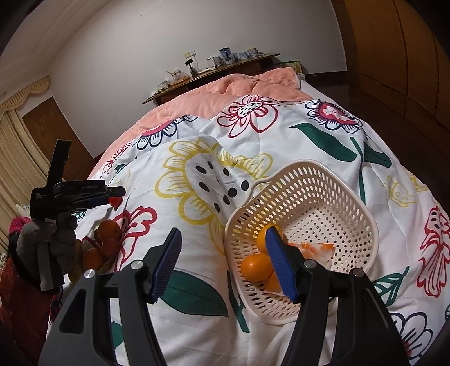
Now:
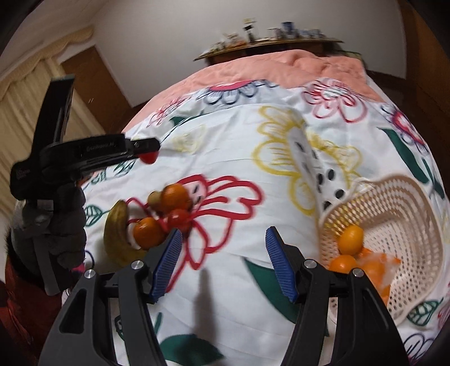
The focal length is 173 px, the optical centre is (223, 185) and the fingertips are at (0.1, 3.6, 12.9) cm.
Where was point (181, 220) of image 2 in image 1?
[109, 245]
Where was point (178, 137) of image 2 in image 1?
[113, 184]
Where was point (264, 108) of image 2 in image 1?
[173, 144]
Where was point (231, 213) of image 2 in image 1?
[137, 233]
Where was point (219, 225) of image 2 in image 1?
[130, 243]
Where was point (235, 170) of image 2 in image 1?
[143, 201]
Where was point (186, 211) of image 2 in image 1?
[114, 238]
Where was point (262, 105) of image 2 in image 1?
[173, 142]
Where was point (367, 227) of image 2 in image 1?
[287, 223]
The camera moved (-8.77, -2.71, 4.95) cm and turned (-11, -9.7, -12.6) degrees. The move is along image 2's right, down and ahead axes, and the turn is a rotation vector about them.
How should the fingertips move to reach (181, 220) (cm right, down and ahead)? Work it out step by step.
In image 1: (109, 245)
Lens distortion: too large to triangulate
Depth ≈ 17.8 cm
Right of the camera ≈ -4.5 cm
Down from the camera ≈ 3.7 cm
From the fingertips = (right, down, depth) − fingertips = (-4.5, 3.7, 17.8) − (0.1, 3.6, 12.9) = (-4.6, 0.1, 4.9) cm
Would the fingertips close on that exact spot? no
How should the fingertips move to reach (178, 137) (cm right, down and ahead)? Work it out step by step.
In image 1: (113, 184)
Lens distortion: too large to triangulate
Depth ≈ 28.7 cm
Right of the camera ≈ -8.0 cm
Down from the camera ≈ -8.4 cm
From the fingertips = (right, down, depth) − fingertips = (-8.0, -8.4, 28.7) − (0.1, 3.6, 12.9) = (-8.1, -12.0, 15.8) cm
Would the fingertips close on that exact spot? no
